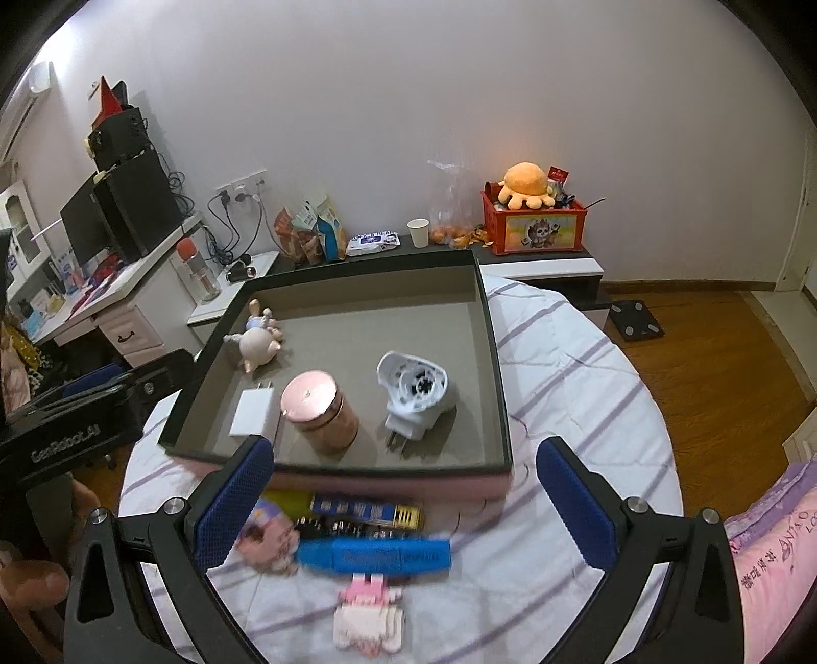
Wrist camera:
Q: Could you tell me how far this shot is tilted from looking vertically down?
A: 47 deg
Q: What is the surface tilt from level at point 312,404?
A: 3 deg
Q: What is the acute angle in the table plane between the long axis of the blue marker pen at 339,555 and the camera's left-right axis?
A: 2 deg
